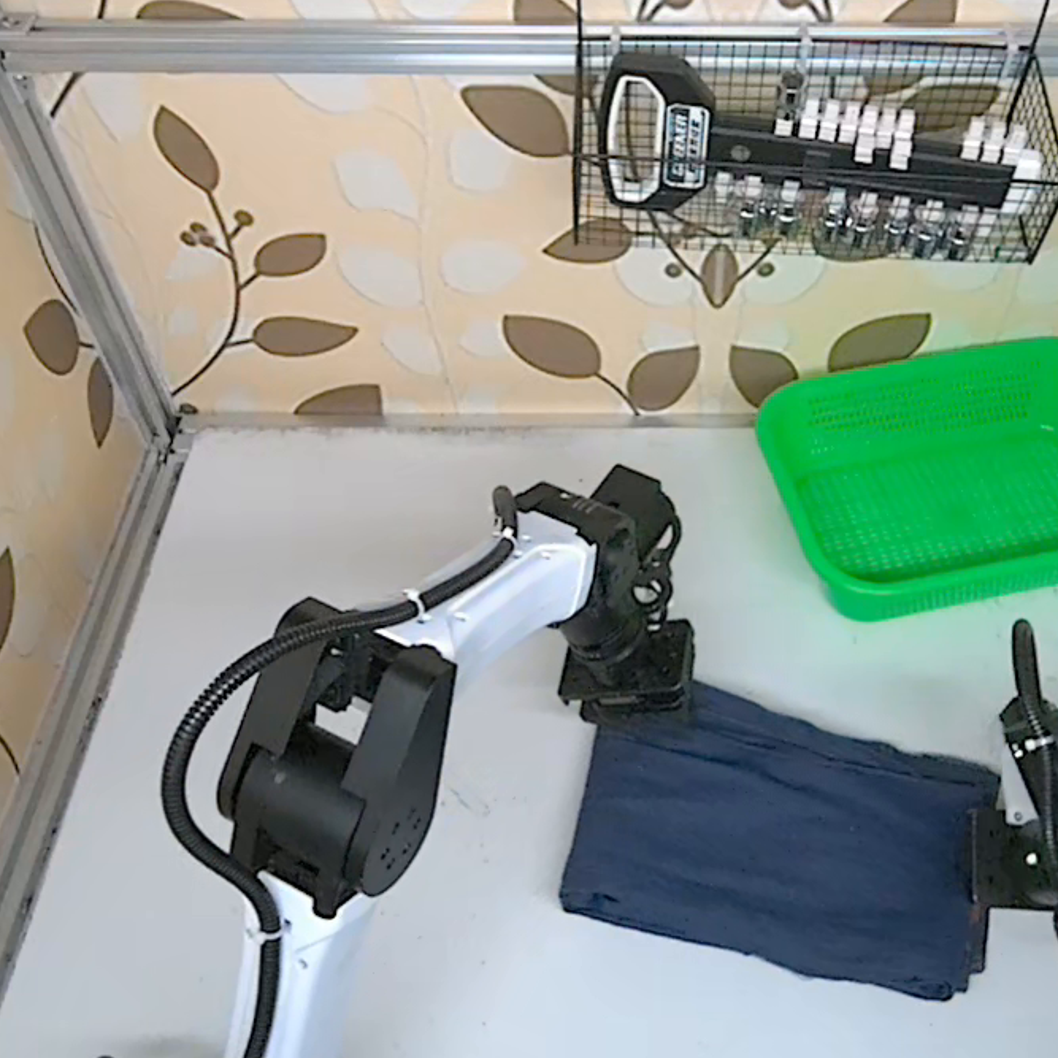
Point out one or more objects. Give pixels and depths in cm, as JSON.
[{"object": "green perforated plastic basket", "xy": [920, 481], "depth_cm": 117.4}, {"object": "black handheld tool in basket", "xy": [662, 143], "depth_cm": 86.7}]
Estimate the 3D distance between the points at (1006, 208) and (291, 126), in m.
0.594
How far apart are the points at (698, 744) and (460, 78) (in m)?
0.589
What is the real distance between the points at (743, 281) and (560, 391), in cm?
22.7
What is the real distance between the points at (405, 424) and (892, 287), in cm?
52.1
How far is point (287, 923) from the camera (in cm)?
58.8
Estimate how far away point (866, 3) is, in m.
0.910
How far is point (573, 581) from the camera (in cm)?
72.0
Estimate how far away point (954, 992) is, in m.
0.826
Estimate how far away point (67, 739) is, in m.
1.037
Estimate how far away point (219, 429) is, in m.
1.243
